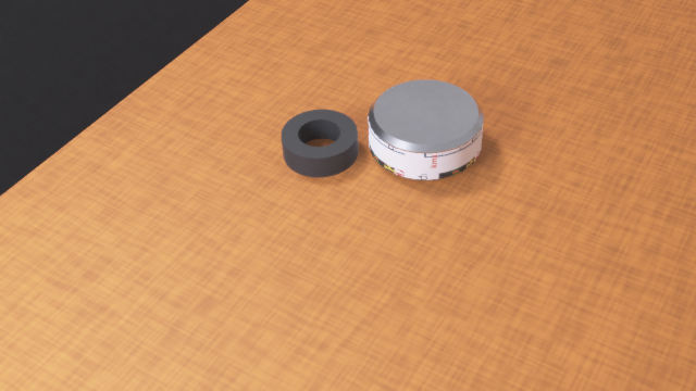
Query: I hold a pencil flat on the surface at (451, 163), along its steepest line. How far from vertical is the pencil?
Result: 0°
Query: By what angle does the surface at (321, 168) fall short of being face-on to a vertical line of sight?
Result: 90°
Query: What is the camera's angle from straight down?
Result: 46°
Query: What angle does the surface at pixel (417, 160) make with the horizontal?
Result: 90°
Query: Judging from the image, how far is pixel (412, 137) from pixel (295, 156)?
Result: 9 cm
